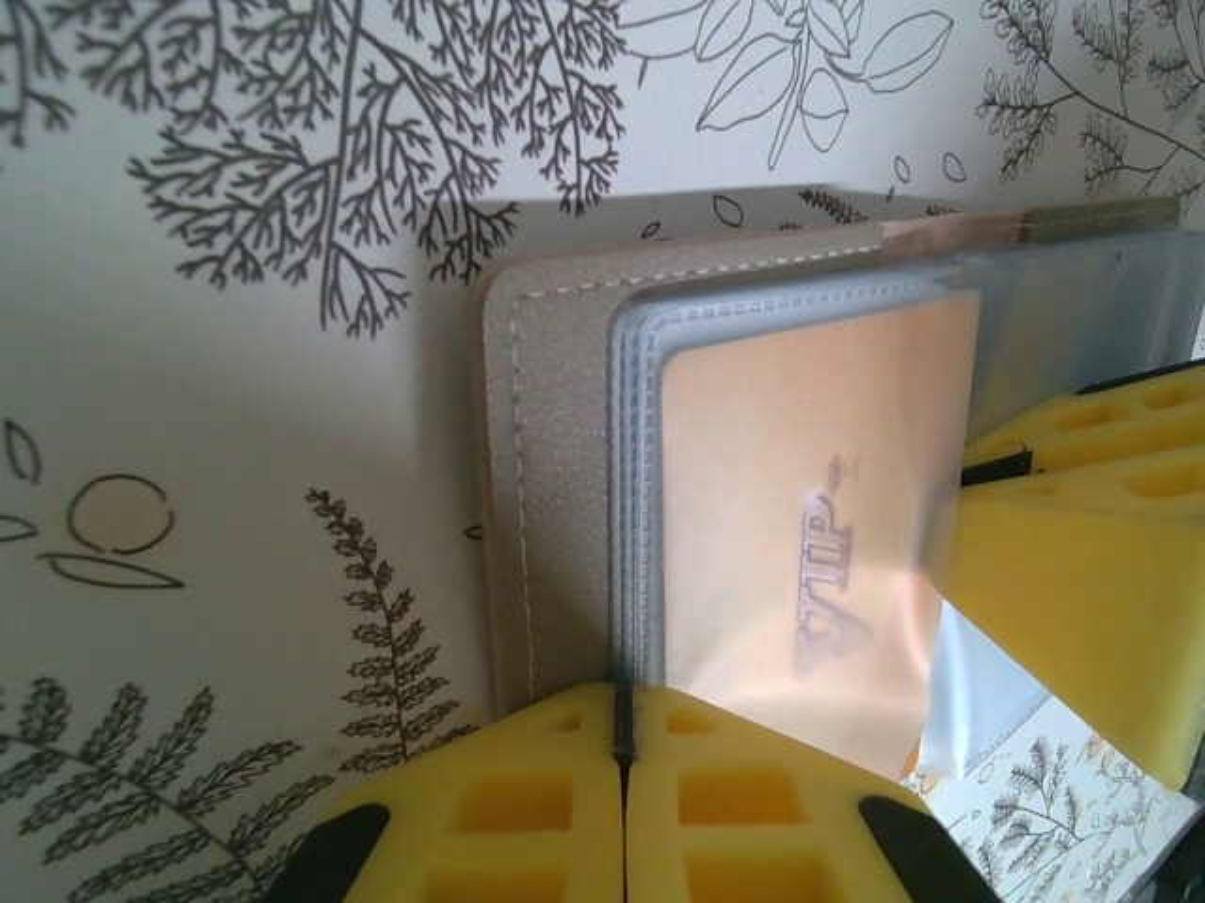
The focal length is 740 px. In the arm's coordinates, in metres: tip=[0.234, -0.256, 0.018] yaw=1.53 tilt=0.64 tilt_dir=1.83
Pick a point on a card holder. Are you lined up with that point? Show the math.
Card holder: pixel (545, 473)
Going straight down, the gripper lands at: (598, 700)
Error right in the image ≈ -0.009 m
Error up in the image ≈ 0.035 m
Image right, in the arm's axes = (cos(yaw), sin(yaw)) = (cos(1.53), sin(1.53)) = (0.041, 0.999)
Image up, in the arm's axes = (-sin(yaw), cos(yaw)) = (-0.999, 0.041)
Move = error right × image right + error up × image up = -0.009 × (0.041, 0.999) + 0.035 × (-0.999, 0.041) = (-0.035, -0.008) m
Target = tip + move = (0.234, -0.256) + (-0.035, -0.008) = (0.199, -0.264) m
Distance to move = √((-0.035)² + (-0.008)²) = 0.036 m
Lined up (within 0.02 m)? 0.036 ≥ 0.02, so no
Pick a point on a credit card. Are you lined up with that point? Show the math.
Credit card: pixel (812, 488)
Going straight down, the gripper lands at: (598, 700)
Error right in the image ≈ 0.028 m
Error up in the image ≈ 0.026 m
Image right, in the arm's axes = (cos(yaw), sin(yaw)) = (cos(1.53), sin(1.53)) = (0.041, 0.999)
Image up, in the arm's axes = (-sin(yaw), cos(yaw)) = (-0.999, 0.041)
Move = error right × image right + error up × image up = 0.028 × (0.041, 0.999) + 0.026 × (-0.999, 0.041) = (-0.025, 0.029) m
Target = tip + move = (0.234, -0.256) + (-0.025, 0.029) = (0.209, -0.227) m
Distance to move = √((-0.025)² + 0.029²) = 0.038 m
Lined up (within 0.02 m)? 0.038 ≥ 0.02, so no
